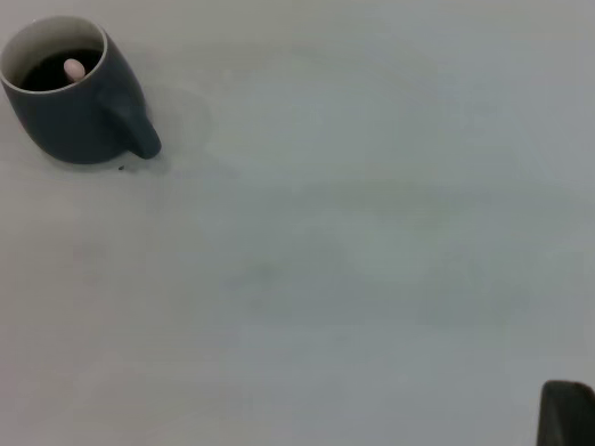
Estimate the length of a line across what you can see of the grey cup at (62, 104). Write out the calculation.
Real size ≈ 9.1 cm
Endpoints: (23, 125), (131, 70)
Size in pixels = √((131 - 23)² + (125 - 70)²) = 121 px
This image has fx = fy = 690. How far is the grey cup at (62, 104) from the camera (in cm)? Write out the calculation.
Distance from the camera = focal length · real size / size in pixels = 690 · 9.1 / 121 = 51.9 cm
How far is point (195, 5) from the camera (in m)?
0.65
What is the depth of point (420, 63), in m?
0.62
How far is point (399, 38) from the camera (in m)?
0.64
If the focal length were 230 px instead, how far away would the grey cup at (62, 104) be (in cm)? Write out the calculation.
Distance from the camera = focal length · real size / size in pixels = 230 · 9.1 / 121 = 17.3 cm
